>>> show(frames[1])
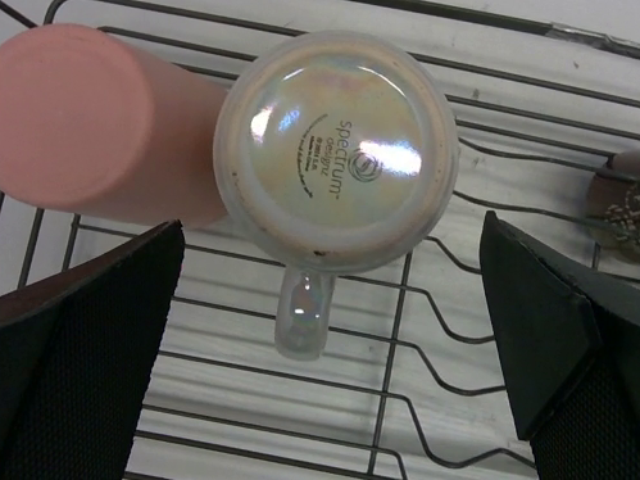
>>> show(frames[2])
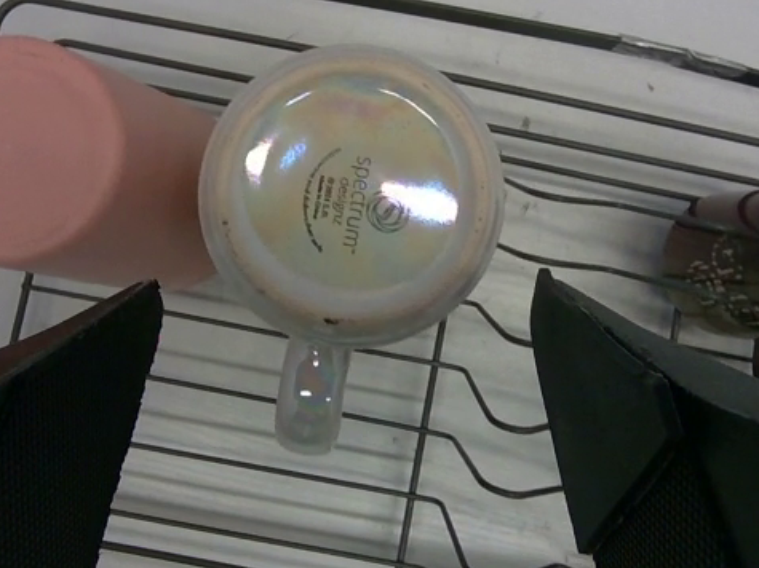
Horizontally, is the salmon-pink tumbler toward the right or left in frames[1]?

left

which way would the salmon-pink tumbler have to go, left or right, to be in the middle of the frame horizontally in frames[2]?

right

